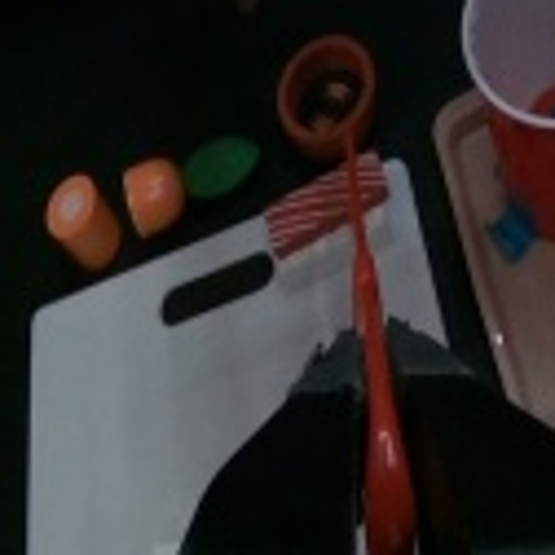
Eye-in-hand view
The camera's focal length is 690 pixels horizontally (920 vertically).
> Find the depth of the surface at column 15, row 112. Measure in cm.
It's about 60.8 cm away.
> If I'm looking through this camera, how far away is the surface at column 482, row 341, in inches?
Estimated at 15.8 in.
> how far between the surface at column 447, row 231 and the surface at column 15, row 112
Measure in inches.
Around 15.0 in, point to point.
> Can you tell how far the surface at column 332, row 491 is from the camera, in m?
0.084 m or so.
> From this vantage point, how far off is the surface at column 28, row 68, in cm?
The depth is 62.7 cm.
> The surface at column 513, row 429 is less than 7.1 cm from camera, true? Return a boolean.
False
